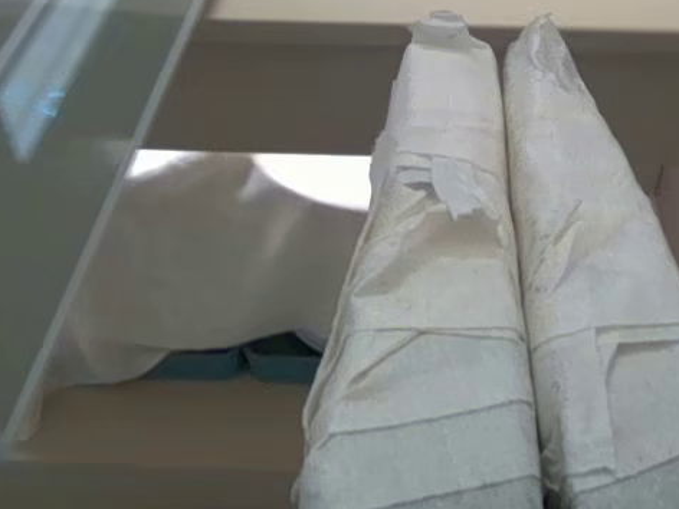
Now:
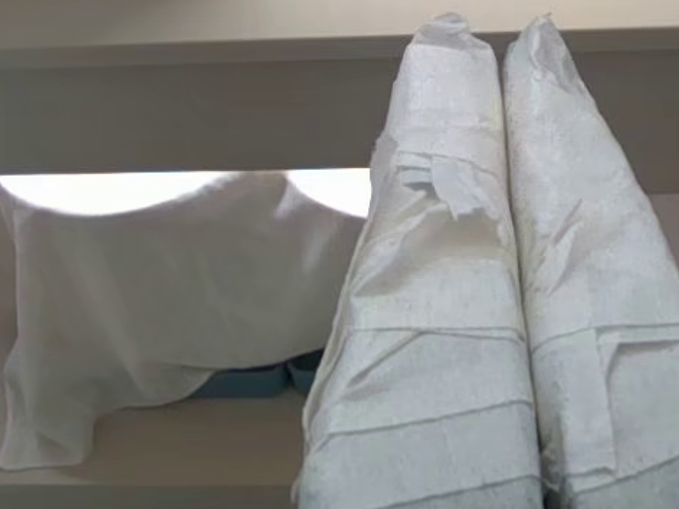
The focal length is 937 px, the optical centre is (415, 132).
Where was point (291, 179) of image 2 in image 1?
[258, 161]
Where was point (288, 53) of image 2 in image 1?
[265, 36]
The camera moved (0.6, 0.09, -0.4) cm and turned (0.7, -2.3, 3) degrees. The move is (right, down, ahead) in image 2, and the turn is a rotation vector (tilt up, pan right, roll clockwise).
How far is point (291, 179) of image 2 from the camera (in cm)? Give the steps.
In image 1: (258, 161)
Lens distortion: small
With the camera's turn undone = (258, 161) rotated by (-0.7, 2.3, -3) degrees = (298, 179)
Parallax in x = 298 - 291 = 7 px, too small to triangulate
Depth by eye ≈ 74.2 cm
